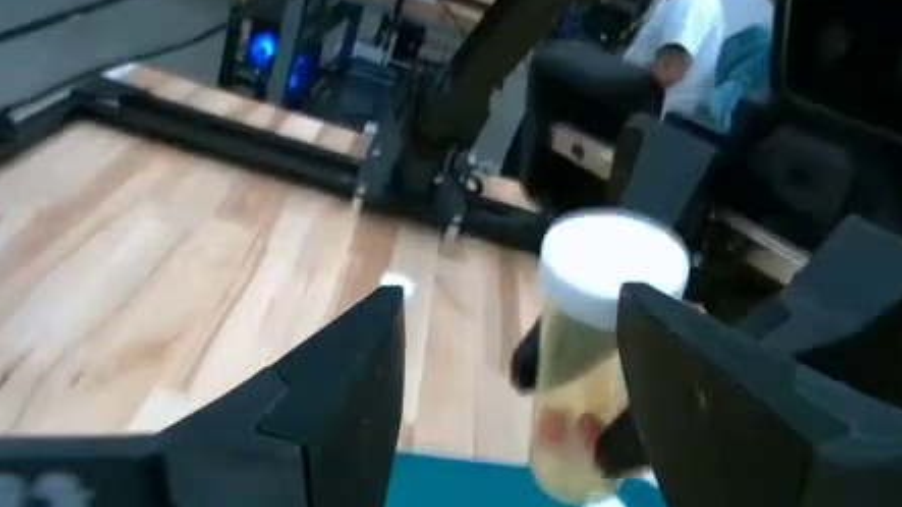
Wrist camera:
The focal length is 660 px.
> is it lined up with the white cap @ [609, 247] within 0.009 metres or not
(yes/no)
no
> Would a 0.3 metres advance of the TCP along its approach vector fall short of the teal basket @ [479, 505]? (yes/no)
no
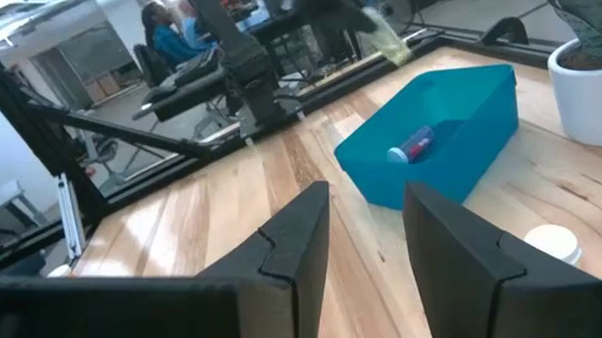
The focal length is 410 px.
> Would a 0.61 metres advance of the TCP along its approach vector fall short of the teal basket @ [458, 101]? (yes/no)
no
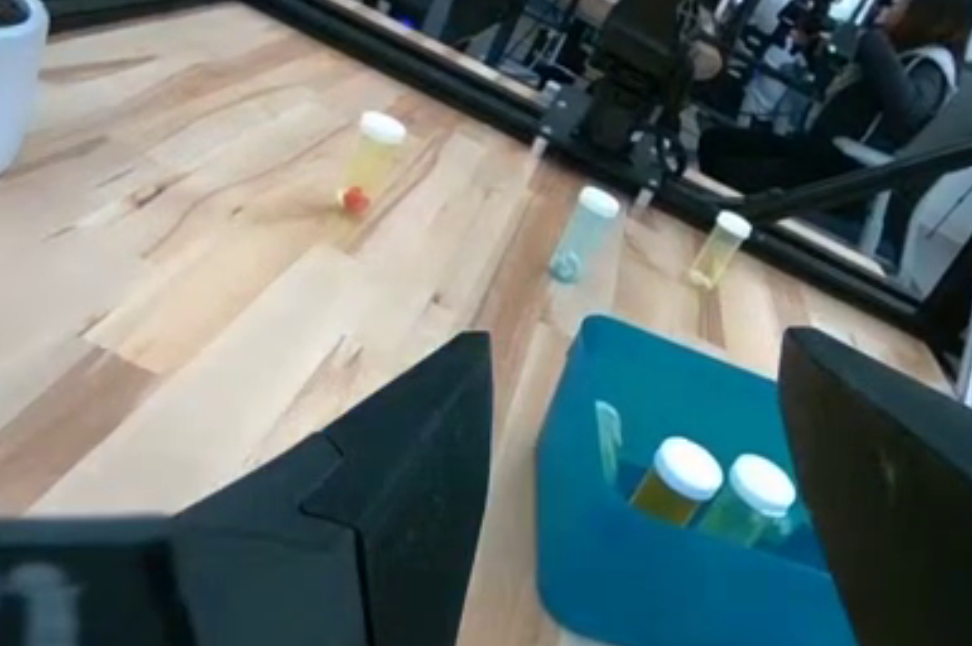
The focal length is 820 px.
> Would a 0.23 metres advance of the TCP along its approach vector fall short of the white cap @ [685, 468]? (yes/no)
no
